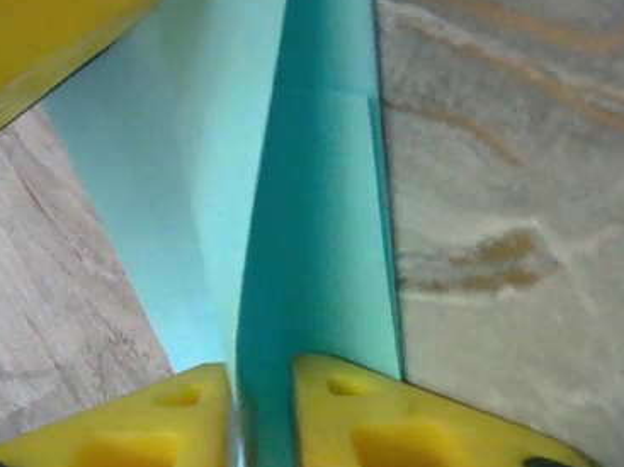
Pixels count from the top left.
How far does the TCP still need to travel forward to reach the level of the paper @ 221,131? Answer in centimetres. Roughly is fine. 2
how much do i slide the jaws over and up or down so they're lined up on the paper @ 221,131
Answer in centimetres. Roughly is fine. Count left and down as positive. [1, -3]
